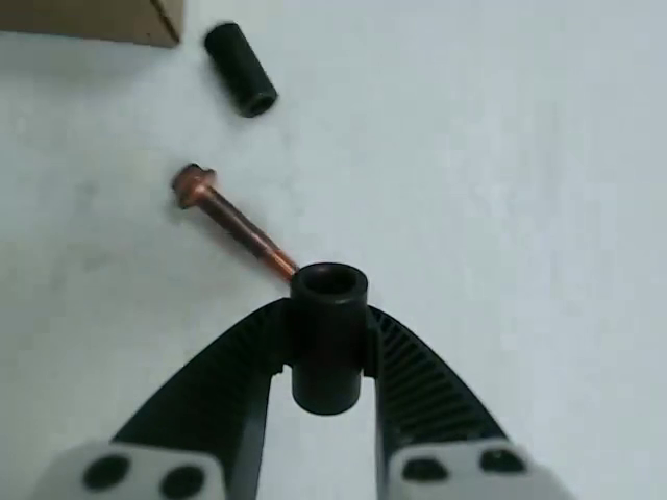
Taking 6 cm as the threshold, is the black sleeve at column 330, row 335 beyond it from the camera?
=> yep
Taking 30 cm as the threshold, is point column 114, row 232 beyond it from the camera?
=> nope
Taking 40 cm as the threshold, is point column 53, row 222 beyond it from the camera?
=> nope
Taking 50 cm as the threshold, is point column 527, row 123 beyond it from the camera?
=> nope
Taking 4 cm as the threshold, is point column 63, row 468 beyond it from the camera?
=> yep
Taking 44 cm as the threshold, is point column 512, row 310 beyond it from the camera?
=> nope
